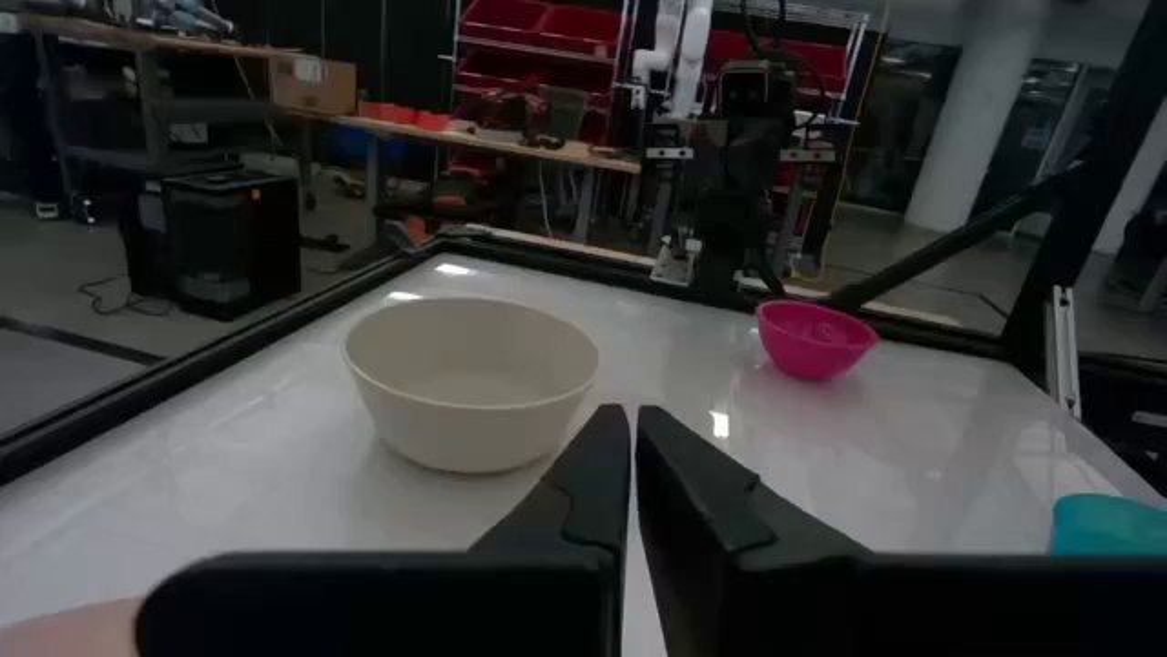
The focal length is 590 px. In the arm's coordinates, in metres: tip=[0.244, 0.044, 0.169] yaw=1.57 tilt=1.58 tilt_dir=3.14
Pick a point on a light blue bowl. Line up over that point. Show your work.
Light blue bowl: at (1107, 526)
Spot straight below the gripper: below the picture
Offset right in the picture ≈ 0.322 m
Offset up in the picture ≈ 0.196 m
Picture right, in the arm's axes = (cos(yaw), sin(yaw)) = (cos(1.57), sin(1.57)) = (0.001, 1.000)
Picture up, in the arm's axes = (-sin(yaw), cos(yaw)) = (-1.000, 0.001)
Move = offset right · picture right + offset up · picture up = 0.322 · (0.001, 1.000) + 0.196 · (-1.000, 0.001) = (-0.196, 0.322) m
New position = tip + move = (0.244, 0.044) + (-0.196, 0.322) = (0.048, 0.366) m
Distance to move = √((-0.196)² + 0.322²) = 0.377 m
Lined up already (within 0.02 m)? 0.377 ≥ 0.02, so no
